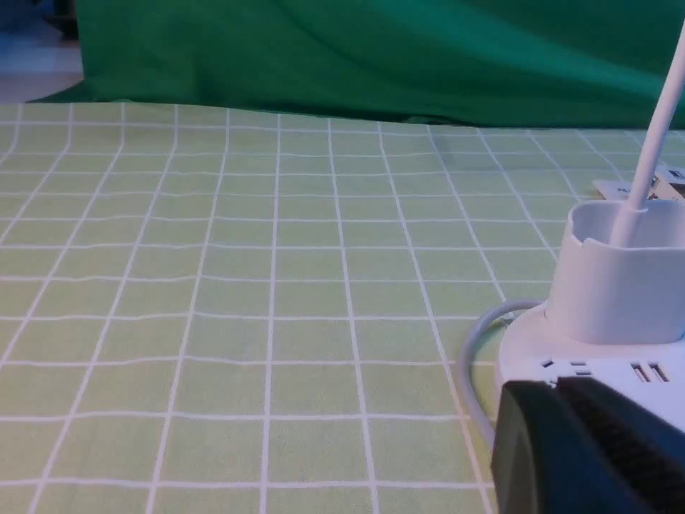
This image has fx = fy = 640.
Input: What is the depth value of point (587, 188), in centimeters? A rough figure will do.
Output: About 54cm
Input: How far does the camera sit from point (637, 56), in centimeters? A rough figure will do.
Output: About 63cm
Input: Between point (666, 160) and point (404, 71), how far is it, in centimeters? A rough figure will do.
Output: About 25cm
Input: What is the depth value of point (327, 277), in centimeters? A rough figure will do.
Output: About 43cm
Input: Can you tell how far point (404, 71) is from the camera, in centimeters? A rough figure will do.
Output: About 63cm
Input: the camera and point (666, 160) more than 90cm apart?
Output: No
